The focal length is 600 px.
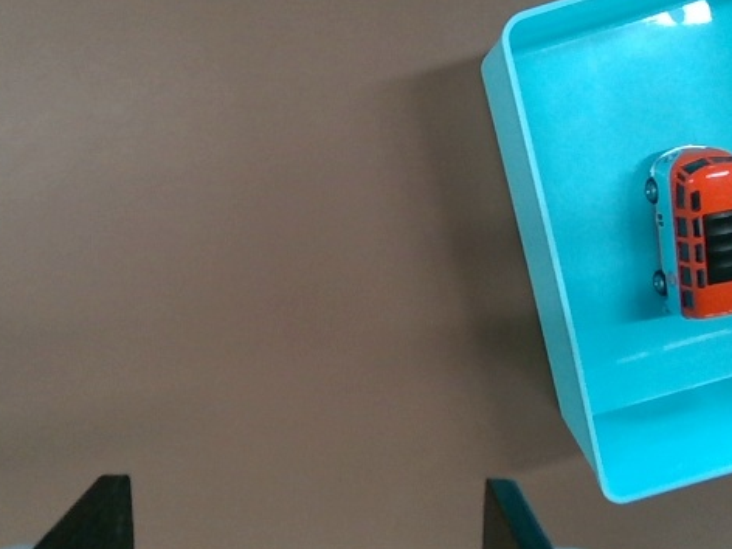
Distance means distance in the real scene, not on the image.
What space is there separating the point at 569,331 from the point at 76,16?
0.401m

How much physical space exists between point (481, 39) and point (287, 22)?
14.0 centimetres

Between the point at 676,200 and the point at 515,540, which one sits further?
the point at 676,200

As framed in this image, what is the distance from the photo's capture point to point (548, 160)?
453 mm

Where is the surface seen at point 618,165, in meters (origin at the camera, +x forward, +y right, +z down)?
(0.456, 0.190, -0.083)

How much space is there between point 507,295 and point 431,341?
70 millimetres

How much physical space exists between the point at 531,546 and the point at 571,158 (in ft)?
1.260

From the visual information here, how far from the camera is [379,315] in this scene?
0.473m

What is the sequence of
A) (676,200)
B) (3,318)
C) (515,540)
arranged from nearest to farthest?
(515,540)
(676,200)
(3,318)

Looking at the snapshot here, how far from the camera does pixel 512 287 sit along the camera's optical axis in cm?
47.4

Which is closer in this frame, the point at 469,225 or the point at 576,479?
the point at 469,225

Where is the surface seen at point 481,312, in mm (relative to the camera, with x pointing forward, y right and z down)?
(477, 91, 30)

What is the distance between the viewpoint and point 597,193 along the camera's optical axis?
46.0 centimetres

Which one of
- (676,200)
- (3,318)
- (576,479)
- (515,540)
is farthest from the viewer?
(576,479)

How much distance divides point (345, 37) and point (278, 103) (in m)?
0.067

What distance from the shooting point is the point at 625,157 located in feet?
1.493

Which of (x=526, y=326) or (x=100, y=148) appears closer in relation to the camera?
(x=100, y=148)

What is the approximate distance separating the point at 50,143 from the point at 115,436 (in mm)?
236

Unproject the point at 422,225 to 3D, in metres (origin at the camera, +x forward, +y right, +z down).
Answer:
(0.460, 0.043, -0.037)

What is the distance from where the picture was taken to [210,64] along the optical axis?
16.91 inches

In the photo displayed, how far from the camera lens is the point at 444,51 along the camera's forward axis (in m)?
0.435

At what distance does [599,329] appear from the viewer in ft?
1.585

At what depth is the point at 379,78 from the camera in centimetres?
43.7
